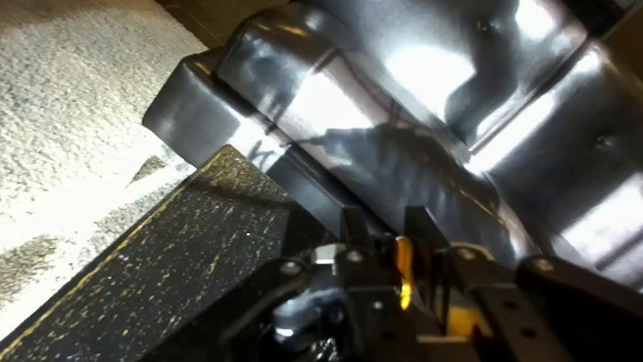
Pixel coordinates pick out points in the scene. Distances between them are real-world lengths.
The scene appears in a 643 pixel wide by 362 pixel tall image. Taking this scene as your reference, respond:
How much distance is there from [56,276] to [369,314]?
2.105 ft

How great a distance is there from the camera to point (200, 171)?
0.28 meters

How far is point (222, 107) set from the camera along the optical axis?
67.9 centimetres

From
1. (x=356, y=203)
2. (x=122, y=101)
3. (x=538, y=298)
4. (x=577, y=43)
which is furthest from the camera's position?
(x=577, y=43)

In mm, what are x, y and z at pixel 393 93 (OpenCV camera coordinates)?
(136, -167, 878)

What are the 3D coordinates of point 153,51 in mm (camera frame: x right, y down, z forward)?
(-446, -344, 1196)

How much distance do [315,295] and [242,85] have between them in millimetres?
588

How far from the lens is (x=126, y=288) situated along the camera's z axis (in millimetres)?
190

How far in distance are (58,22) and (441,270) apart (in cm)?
112.8

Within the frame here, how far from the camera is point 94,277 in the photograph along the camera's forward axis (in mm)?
184

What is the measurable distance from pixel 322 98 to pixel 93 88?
0.55m

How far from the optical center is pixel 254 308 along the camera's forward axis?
0.338 feet

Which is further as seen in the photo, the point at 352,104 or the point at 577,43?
the point at 577,43

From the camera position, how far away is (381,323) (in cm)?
9.2

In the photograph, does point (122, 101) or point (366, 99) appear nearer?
point (366, 99)

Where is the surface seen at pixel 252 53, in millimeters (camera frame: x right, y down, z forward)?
(-98, -181, 645)

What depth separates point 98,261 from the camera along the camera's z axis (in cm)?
19.2

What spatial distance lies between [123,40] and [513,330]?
122.6 centimetres

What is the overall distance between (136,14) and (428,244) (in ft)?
4.43

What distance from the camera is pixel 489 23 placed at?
1087 millimetres

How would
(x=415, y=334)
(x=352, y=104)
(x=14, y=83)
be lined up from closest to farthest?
(x=415, y=334), (x=352, y=104), (x=14, y=83)

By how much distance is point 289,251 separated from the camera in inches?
11.41

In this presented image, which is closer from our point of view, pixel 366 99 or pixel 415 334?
pixel 415 334
